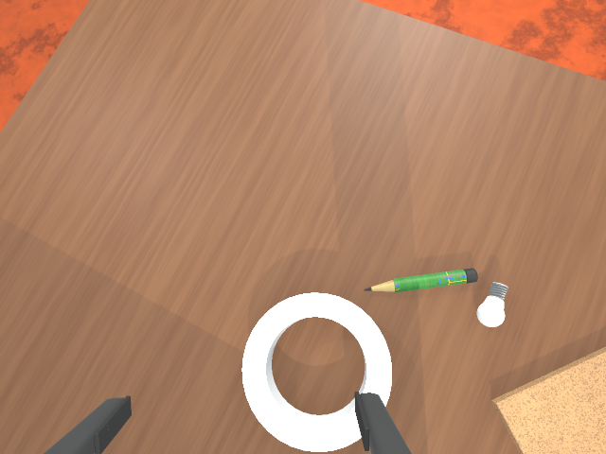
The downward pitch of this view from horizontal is 76°.
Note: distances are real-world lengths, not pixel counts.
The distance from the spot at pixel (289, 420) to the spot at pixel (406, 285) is 0.136 m.
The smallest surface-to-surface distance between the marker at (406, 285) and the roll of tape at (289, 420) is 0.014 m.
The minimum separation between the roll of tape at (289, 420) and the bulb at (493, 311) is 0.075 m.
